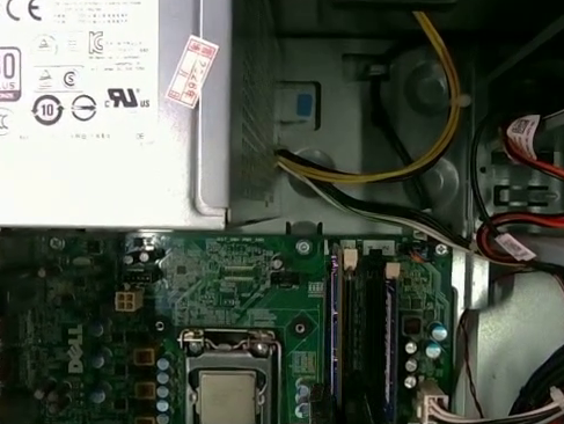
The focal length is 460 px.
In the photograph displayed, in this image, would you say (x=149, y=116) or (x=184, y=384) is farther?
(x=184, y=384)

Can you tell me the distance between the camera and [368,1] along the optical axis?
104mm

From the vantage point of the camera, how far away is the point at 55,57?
10.5cm

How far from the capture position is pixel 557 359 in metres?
0.19

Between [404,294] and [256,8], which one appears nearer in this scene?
[256,8]

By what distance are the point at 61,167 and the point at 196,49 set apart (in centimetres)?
4.0

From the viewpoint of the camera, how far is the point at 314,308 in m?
0.24

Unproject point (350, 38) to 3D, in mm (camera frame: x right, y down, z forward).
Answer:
(38, -95, 251)

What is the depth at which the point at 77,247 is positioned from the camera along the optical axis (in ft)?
0.82

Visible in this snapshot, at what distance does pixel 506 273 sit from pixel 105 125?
22.4 centimetres

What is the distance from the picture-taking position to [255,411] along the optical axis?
23.9 cm

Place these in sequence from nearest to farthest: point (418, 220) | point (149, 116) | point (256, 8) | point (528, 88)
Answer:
1. point (149, 116)
2. point (256, 8)
3. point (528, 88)
4. point (418, 220)

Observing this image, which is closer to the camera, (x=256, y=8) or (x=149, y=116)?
(x=149, y=116)

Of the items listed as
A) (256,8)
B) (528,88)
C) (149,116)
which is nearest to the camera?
(149,116)

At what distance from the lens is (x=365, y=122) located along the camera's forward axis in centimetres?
25.0

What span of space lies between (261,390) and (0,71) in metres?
0.19

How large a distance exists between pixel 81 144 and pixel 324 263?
0.521ft

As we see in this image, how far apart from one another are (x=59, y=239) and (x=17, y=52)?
0.542 feet

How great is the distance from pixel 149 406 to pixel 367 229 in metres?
0.15

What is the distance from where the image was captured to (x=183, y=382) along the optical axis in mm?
243

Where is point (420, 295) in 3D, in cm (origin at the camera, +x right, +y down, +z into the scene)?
(7.4, 4.4, 23.8)

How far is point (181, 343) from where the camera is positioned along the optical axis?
0.24 metres

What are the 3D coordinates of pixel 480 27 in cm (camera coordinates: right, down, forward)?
(9.9, -9.2, 22.4)
